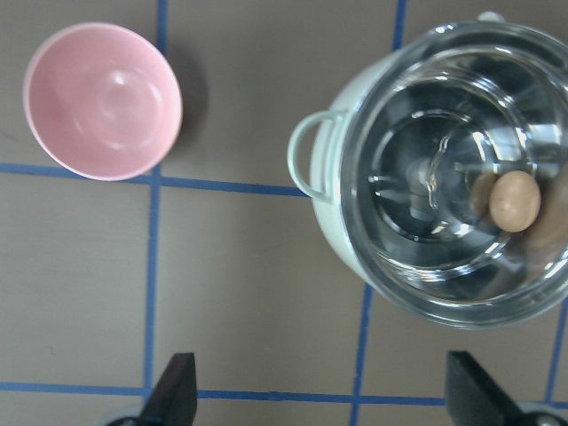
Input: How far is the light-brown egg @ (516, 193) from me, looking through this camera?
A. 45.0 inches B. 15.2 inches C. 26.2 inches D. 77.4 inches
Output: B.
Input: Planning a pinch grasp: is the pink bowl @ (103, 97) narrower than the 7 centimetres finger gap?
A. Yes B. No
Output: B.
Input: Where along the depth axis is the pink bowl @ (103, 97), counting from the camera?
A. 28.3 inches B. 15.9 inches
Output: B.
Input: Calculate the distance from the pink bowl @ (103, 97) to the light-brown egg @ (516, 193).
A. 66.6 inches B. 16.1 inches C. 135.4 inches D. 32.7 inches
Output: B.
